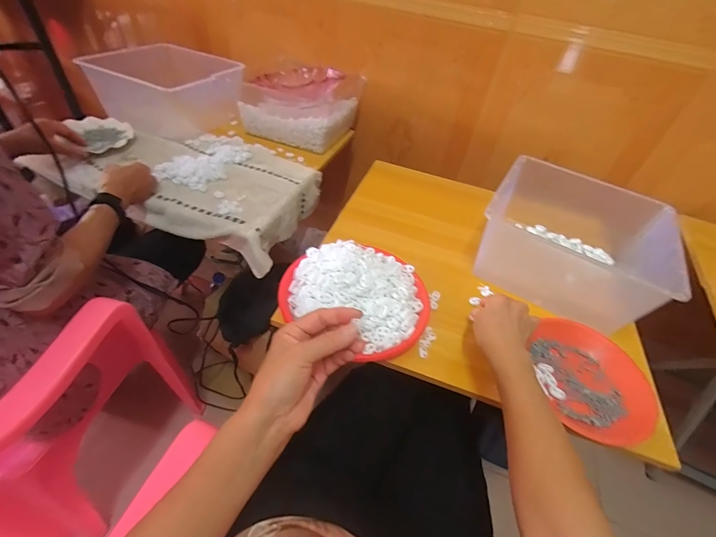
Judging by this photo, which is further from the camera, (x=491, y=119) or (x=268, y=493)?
(x=491, y=119)

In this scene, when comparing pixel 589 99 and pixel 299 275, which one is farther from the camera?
pixel 589 99

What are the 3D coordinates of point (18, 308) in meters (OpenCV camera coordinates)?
(-0.428, 0.051, 0.430)

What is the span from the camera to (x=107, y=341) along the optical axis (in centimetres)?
53.6

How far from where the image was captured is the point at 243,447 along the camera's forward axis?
11.19 inches

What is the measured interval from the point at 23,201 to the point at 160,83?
28.86 inches

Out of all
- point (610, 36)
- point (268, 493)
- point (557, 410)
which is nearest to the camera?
point (557, 410)

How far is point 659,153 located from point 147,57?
1.332 m

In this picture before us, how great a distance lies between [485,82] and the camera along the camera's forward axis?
0.900 meters

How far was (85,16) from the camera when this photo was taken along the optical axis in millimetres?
1088

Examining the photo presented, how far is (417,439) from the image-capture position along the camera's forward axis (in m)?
0.590

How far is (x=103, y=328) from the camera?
49.3 centimetres

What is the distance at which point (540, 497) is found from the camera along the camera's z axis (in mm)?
300

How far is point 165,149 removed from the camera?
83.2cm

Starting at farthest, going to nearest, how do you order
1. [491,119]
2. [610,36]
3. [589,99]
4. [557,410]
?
1. [491,119]
2. [589,99]
3. [610,36]
4. [557,410]

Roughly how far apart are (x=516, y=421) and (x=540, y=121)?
845 mm

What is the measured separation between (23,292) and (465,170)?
41.06 inches

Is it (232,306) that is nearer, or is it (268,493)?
(268,493)

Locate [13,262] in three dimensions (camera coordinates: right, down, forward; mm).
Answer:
(-405, -7, 400)

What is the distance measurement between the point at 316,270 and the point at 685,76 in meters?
0.913

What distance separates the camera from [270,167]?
82.3 centimetres

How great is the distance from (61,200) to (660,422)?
123.5 cm

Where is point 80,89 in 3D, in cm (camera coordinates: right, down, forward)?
(-98.2, -63.2, 120.7)
